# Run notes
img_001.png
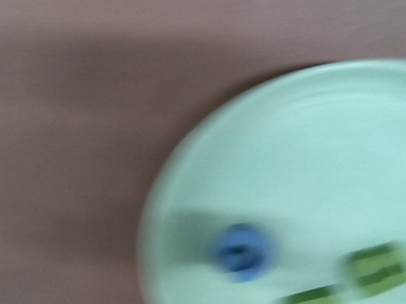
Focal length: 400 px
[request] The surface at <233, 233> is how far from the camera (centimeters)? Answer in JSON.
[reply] {"value_cm": 21.1}
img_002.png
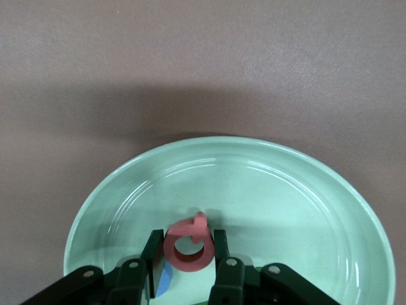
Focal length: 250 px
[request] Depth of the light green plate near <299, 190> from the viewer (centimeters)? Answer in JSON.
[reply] {"value_cm": 15.1}
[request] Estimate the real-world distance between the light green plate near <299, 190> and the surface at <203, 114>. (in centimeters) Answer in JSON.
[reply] {"value_cm": 7.5}
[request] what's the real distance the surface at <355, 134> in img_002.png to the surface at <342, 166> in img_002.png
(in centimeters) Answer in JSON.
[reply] {"value_cm": 2.0}
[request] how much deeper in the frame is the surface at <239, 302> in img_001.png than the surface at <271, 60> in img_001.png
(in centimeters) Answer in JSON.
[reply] {"value_cm": 3.4}
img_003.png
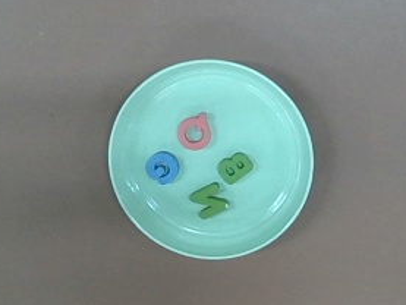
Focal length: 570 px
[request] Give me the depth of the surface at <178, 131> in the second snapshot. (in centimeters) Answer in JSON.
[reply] {"value_cm": 15.3}
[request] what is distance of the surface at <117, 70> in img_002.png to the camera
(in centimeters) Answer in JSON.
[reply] {"value_cm": 14.7}
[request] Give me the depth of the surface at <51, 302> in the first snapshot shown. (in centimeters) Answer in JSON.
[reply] {"value_cm": 24.8}
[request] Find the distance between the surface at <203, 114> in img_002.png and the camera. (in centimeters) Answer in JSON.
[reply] {"value_cm": 14.9}
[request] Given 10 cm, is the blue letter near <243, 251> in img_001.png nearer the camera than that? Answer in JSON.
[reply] {"value": false}
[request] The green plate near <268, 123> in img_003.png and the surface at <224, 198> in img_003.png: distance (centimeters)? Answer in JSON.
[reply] {"value_cm": 8.8}
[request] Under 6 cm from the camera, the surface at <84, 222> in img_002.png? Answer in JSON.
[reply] {"value": false}
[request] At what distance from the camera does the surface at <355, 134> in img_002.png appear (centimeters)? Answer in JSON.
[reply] {"value_cm": 14.6}
